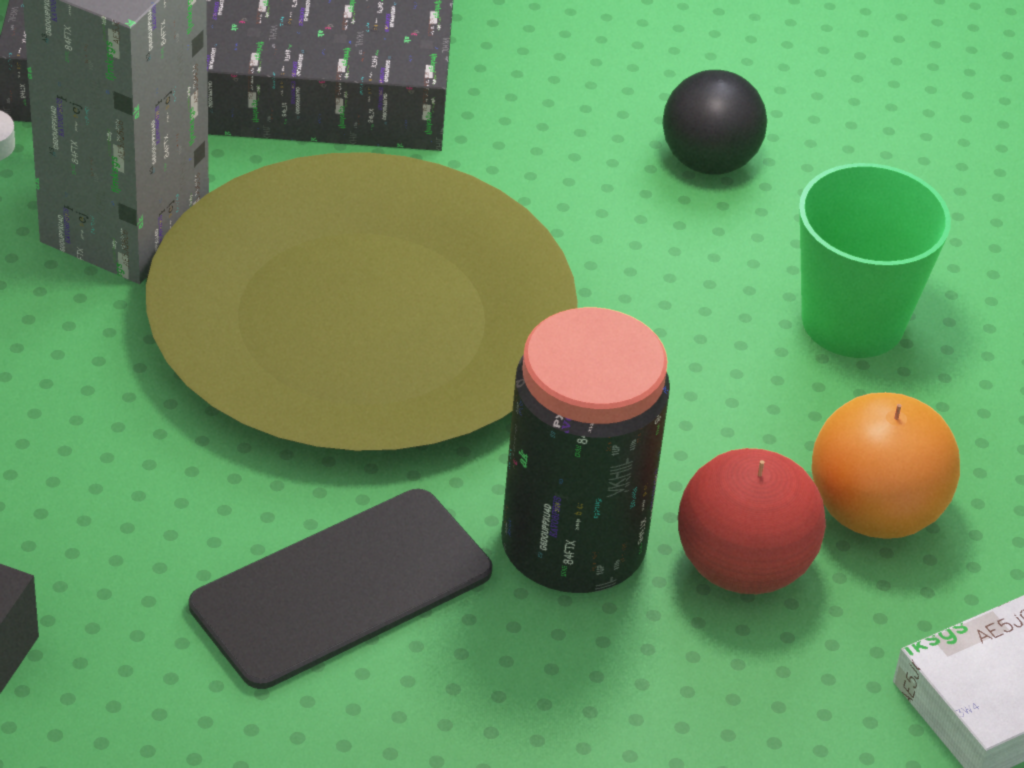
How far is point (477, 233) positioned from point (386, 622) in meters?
0.315

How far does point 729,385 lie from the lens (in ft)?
5.676

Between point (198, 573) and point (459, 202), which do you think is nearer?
point (198, 573)

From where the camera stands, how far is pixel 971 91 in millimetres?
1941

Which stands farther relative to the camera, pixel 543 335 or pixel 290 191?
pixel 290 191

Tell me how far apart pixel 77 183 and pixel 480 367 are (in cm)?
26.4

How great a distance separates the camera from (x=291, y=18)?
1.865 m

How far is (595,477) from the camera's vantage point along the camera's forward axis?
1534 millimetres

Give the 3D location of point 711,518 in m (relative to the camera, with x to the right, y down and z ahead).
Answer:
(0.108, 0.073, 1.571)

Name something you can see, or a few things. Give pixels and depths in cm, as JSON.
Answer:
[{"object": "cup", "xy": [867, 228], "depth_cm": 176.8}, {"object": "plate", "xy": [355, 299], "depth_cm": 175.6}]

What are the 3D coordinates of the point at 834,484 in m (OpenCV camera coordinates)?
(0.179, 0.056, 1.614)

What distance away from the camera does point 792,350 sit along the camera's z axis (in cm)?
175.5

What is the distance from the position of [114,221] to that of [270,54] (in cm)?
17.6

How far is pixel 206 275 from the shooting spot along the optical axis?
175.1cm

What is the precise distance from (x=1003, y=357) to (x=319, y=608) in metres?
0.464

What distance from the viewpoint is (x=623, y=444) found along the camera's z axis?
1520mm

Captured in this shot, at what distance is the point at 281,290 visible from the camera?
5.765ft

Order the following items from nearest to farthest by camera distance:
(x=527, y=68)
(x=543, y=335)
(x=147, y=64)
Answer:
(x=543, y=335) < (x=147, y=64) < (x=527, y=68)
